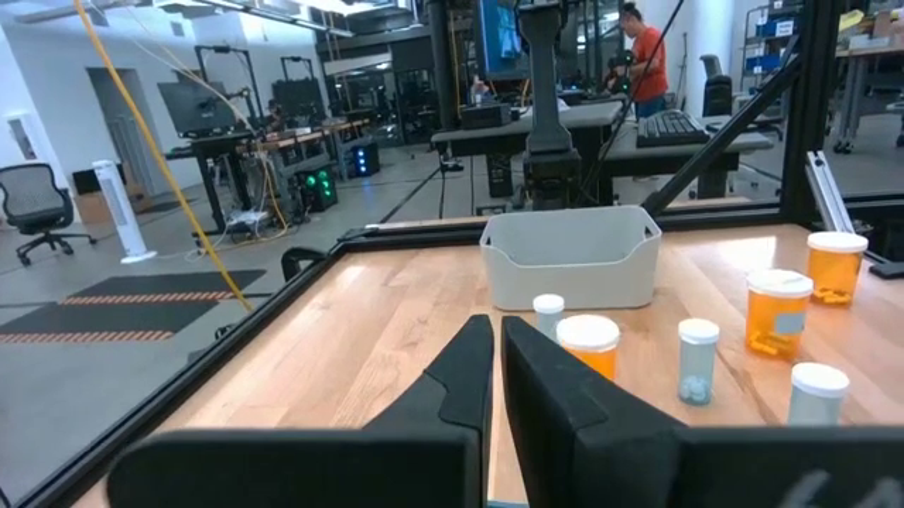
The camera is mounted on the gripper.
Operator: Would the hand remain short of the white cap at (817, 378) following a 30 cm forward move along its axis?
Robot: No
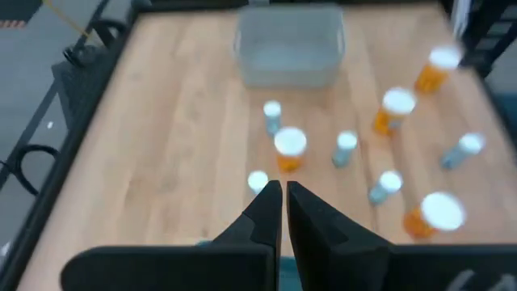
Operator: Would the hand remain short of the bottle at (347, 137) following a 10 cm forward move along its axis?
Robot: Yes
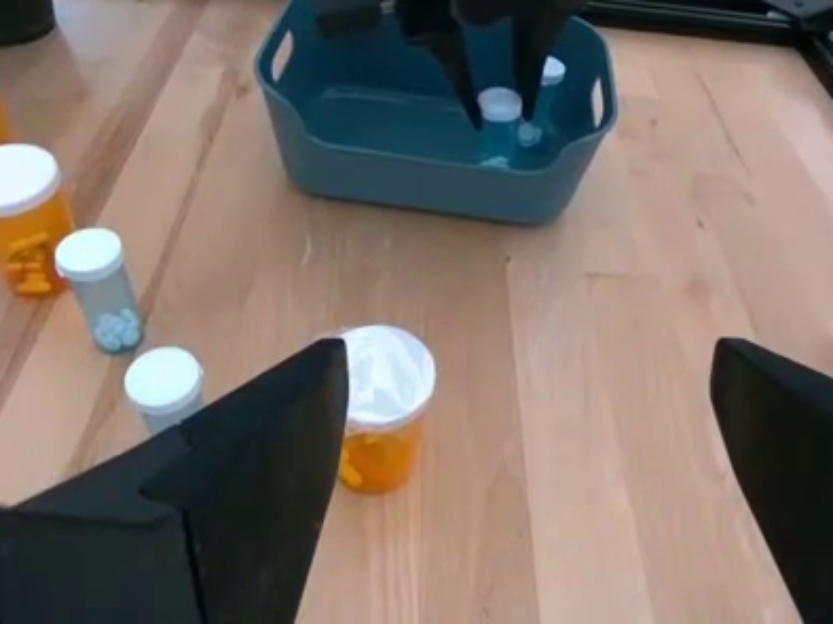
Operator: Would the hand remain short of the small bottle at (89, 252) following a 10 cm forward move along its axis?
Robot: Yes
